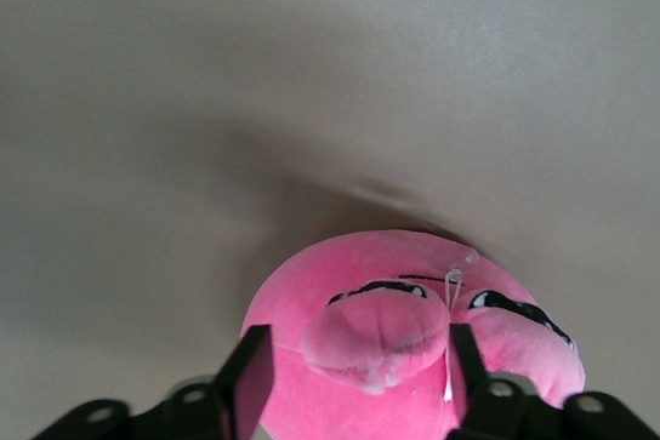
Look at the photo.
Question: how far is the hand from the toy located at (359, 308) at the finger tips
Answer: 1.3 cm

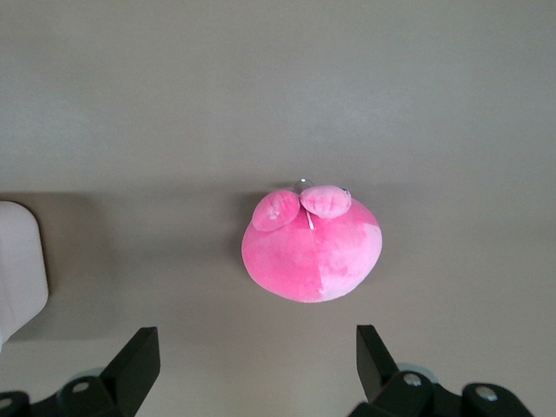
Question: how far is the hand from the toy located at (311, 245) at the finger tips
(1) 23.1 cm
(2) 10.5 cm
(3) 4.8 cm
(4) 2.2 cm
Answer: 1

